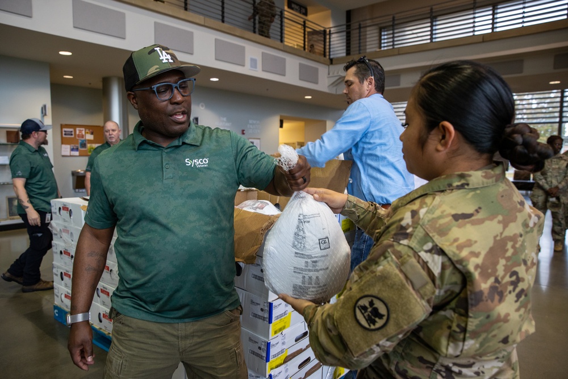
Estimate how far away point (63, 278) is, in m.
2.96
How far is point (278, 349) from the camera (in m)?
1.73
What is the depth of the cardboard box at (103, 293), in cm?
255.9
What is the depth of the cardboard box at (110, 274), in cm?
245.3
